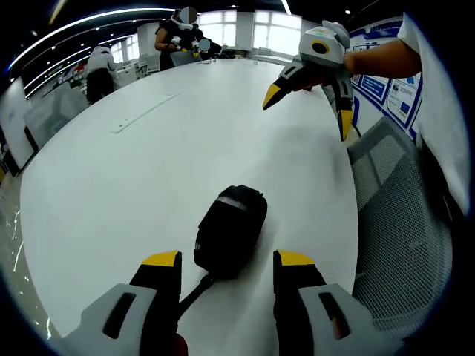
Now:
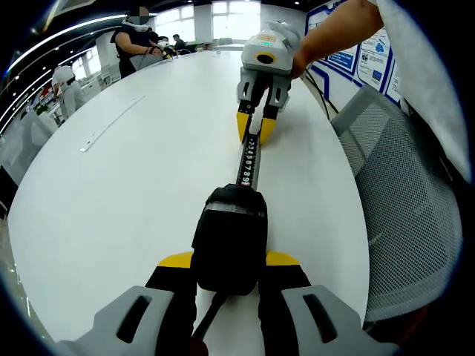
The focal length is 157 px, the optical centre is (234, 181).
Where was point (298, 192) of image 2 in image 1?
[303, 203]
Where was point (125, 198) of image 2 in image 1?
[150, 178]
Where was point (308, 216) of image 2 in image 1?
[306, 225]
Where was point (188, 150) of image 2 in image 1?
[214, 149]
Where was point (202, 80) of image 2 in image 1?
[237, 88]
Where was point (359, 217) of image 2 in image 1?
[355, 237]
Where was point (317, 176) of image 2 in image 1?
[323, 193]
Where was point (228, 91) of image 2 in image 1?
[259, 102]
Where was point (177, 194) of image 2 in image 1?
[197, 183]
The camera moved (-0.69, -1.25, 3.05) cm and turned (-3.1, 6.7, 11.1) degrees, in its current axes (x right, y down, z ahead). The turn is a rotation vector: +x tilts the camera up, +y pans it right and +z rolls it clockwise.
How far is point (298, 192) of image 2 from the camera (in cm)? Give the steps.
Same point in image 1: (303, 203)
Lens distortion: too large to triangulate
Depth by eye: about 20.2 cm
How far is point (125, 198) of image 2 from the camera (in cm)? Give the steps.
Same point in image 1: (150, 178)
Lens distortion: too large to triangulate
Depth by eye: about 18.7 cm
